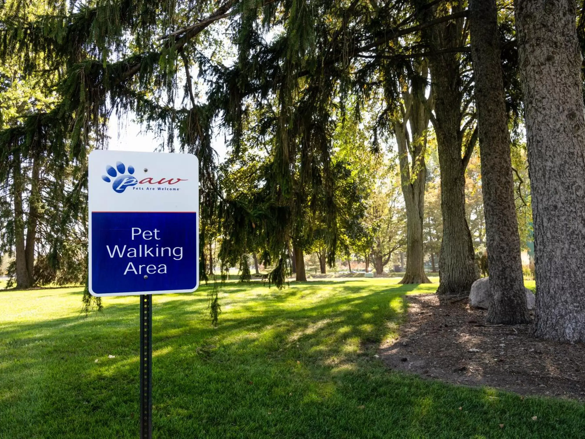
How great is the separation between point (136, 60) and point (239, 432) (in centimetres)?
414

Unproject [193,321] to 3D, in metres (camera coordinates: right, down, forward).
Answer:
(-1.92, 1.98, 8.26)

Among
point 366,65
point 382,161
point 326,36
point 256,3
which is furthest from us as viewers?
point 382,161

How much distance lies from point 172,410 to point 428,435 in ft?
7.29

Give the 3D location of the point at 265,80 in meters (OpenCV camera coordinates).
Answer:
(-0.39, -1.96, 5.96)

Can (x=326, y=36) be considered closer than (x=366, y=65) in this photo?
Yes

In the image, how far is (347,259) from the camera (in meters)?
23.0

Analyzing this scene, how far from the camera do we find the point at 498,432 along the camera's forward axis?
332 centimetres

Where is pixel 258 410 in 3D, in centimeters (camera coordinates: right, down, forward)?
(-30, 172, 381)

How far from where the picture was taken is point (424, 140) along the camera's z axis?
12567 mm

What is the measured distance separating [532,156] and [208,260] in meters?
4.27

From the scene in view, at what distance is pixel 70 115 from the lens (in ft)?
15.0

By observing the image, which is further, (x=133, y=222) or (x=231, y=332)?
(x=231, y=332)

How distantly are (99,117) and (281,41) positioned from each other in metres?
2.50

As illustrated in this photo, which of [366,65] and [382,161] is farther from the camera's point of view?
[382,161]

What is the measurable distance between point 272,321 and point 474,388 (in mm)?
4445

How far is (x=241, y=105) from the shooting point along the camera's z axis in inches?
242

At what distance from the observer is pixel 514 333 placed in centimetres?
565

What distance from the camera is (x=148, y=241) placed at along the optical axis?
93.6 inches

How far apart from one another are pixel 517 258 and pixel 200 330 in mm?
5243

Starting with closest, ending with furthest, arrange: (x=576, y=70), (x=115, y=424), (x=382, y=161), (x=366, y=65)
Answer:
(x=115, y=424) → (x=576, y=70) → (x=366, y=65) → (x=382, y=161)

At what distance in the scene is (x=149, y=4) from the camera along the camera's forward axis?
5054 millimetres

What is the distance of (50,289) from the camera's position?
18.1 metres
